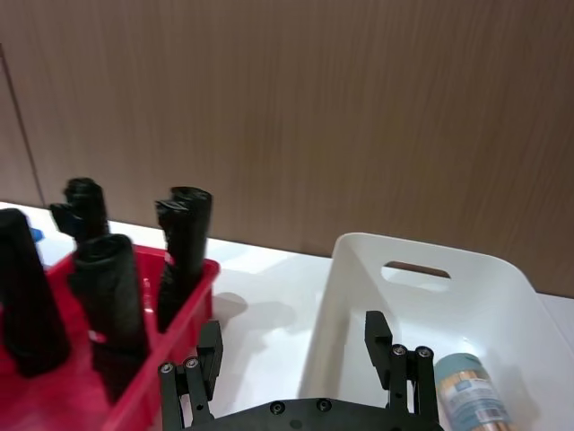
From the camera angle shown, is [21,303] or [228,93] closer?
[21,303]

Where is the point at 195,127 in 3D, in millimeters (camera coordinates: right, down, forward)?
(-135, -132, 530)

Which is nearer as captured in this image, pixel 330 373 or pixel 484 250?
pixel 330 373

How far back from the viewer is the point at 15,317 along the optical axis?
31.2cm

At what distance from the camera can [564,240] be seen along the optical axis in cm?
48.9

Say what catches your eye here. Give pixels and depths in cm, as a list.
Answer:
- white box (359, 296): 44.6 cm

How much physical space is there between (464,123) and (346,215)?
0.661 feet

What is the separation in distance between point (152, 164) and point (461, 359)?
0.502 metres

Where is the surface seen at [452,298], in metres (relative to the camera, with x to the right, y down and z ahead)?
(0.197, 0.098, 0.415)

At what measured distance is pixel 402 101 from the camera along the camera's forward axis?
45.5 centimetres

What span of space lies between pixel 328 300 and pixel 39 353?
28.3cm

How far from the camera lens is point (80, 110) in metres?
0.558

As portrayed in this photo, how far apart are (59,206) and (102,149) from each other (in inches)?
9.53

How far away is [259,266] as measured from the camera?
546mm

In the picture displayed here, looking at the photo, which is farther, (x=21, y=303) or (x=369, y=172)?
(x=369, y=172)

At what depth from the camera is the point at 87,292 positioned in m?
0.255

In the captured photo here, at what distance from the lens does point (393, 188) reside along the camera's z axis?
508 millimetres

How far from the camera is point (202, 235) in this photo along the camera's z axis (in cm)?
37.1
